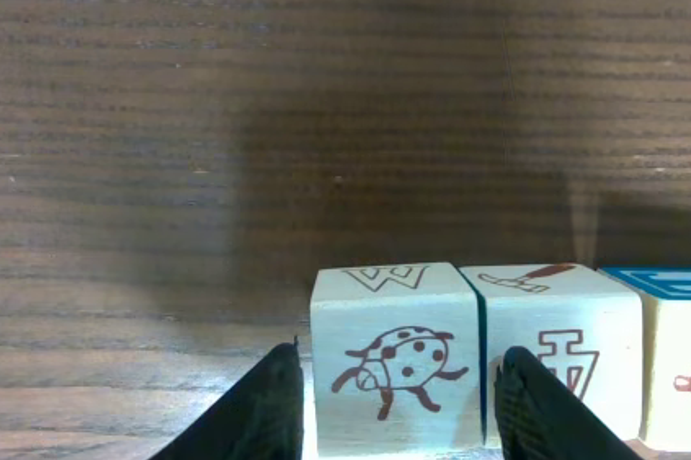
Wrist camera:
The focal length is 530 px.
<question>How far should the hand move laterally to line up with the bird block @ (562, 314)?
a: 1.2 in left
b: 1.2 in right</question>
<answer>b</answer>
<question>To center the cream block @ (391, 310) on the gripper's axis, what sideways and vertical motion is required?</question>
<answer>0.0 in left / 0.5 in up</answer>
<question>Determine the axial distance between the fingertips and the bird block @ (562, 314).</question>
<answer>0.2 in</answer>
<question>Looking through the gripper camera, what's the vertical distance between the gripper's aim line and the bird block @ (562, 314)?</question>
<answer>0.4 in up</answer>
